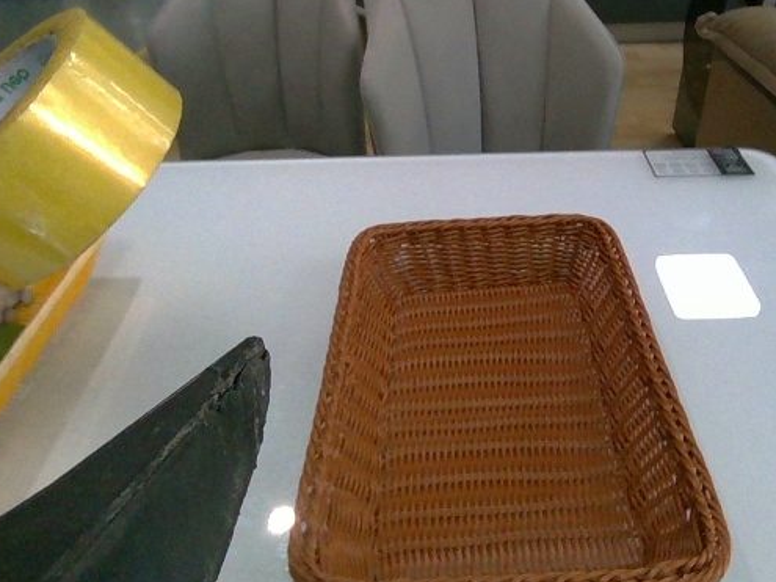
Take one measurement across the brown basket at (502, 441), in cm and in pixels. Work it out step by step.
Physical span: about 24.4 cm
Edge pixels: (319, 400), (678, 400)
Apparent span = 678 - 319 = 359 px
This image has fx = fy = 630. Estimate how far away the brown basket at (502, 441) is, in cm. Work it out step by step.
Depth = focal length * physical span / apparent span = 630 * 24.4 / 359 = 42.8 cm
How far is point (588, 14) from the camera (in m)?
1.051
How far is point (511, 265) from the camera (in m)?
0.605
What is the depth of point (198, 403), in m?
0.080
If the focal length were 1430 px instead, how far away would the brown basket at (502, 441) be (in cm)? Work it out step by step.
Depth = focal length * physical span / apparent span = 1430 * 24.4 / 359 = 97.2 cm
